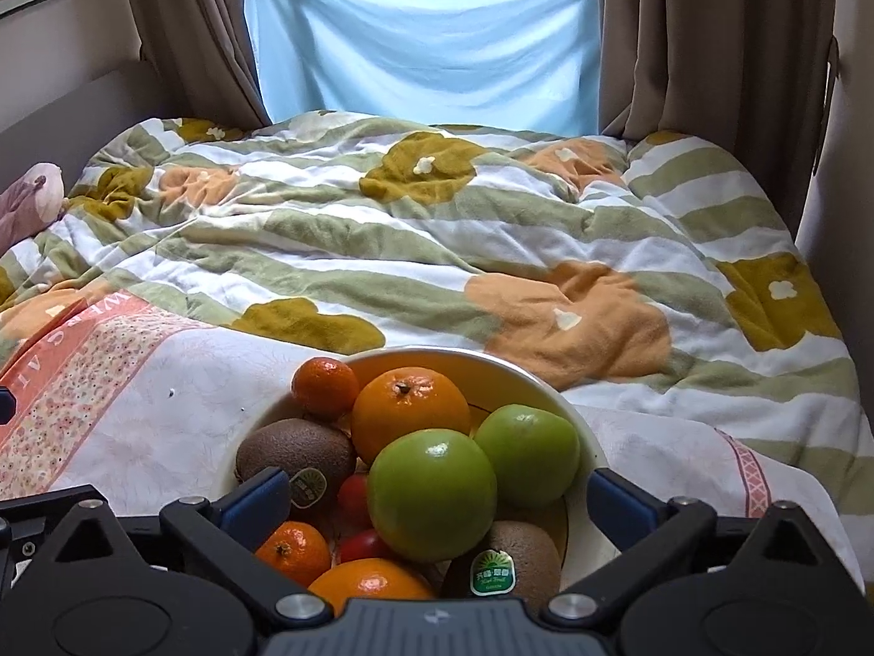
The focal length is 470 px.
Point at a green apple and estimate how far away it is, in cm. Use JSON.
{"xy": [433, 483], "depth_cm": 17.6}
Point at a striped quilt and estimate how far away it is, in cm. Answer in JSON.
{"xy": [640, 276], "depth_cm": 62.2}
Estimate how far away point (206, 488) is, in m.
0.26
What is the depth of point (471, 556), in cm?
17.9
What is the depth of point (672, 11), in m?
0.68
